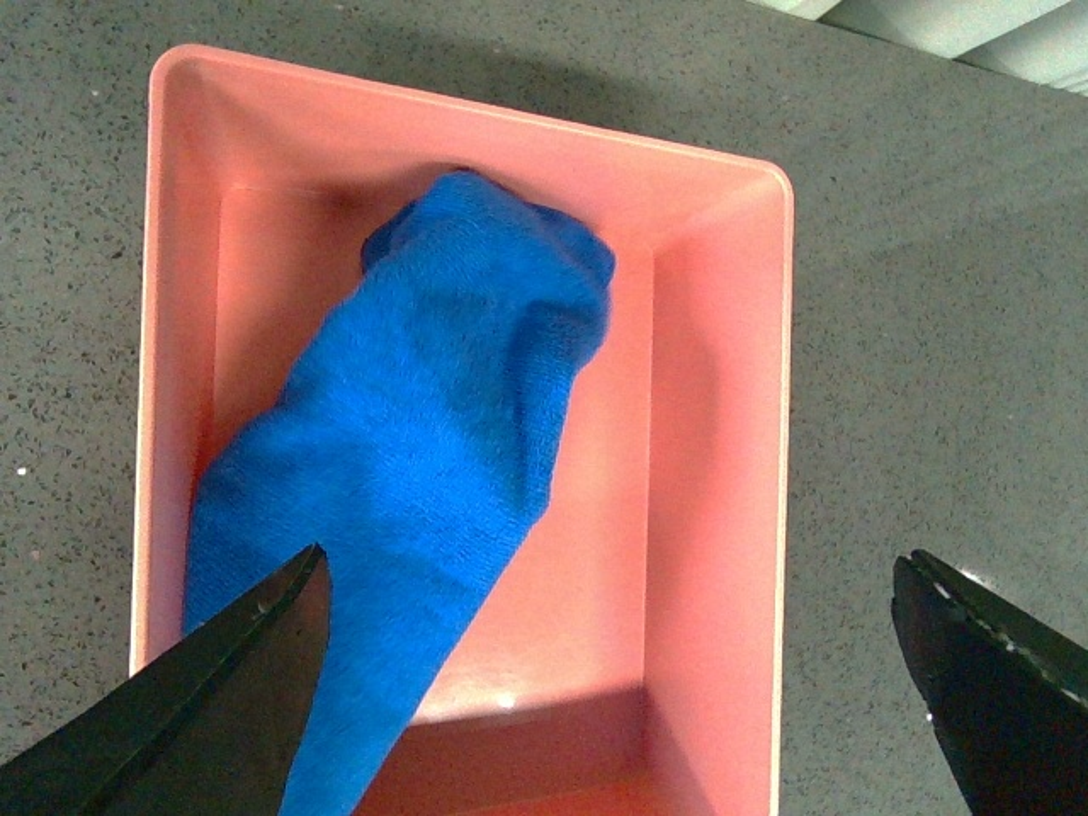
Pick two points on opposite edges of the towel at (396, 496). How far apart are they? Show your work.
Physical size ≈ 11.1 cm
Edges: (266, 413), (505, 566)
Size in pixels = √((505 - 266)² + (566 - 413)²) = 284 px
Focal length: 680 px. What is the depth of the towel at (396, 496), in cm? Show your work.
Depth = focal length × physical size / size in pixels = 680 × 11.1 / 284 = 26.6 cm
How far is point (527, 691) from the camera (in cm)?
35.1
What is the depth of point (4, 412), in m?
0.277
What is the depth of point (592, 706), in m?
0.363
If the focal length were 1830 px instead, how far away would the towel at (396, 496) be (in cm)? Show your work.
Depth = focal length × physical size / size in pixels = 1830 × 11.1 / 284 = 71.5 cm
